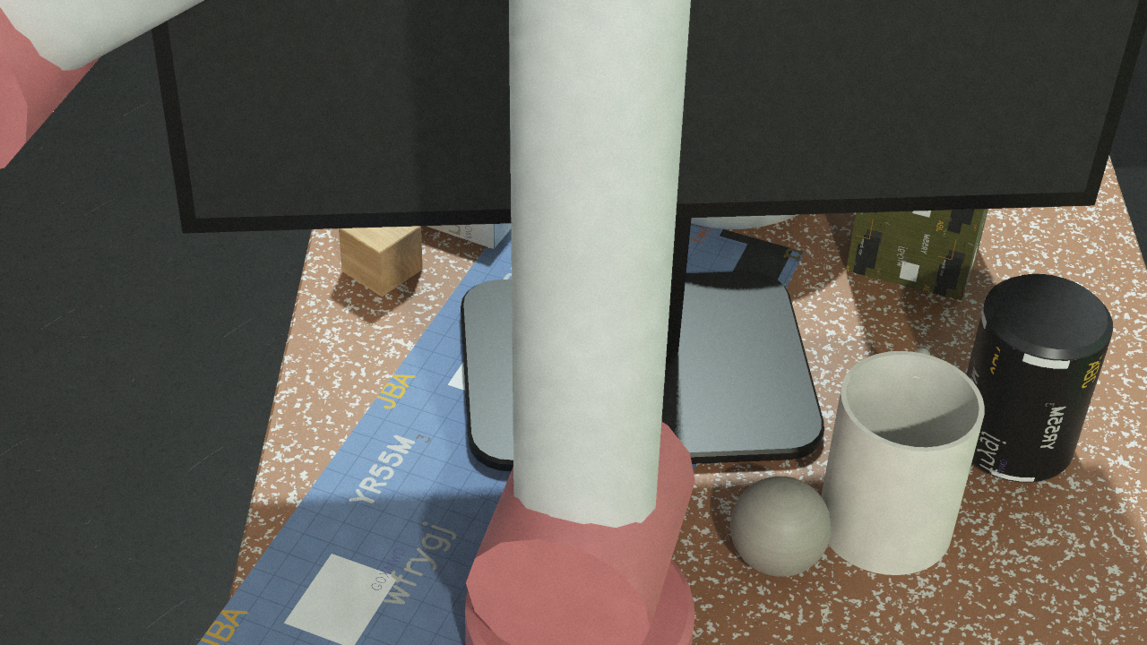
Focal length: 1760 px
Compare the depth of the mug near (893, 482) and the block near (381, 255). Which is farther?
the block
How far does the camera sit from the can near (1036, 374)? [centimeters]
100.2 cm
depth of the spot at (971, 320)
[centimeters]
117.5 cm
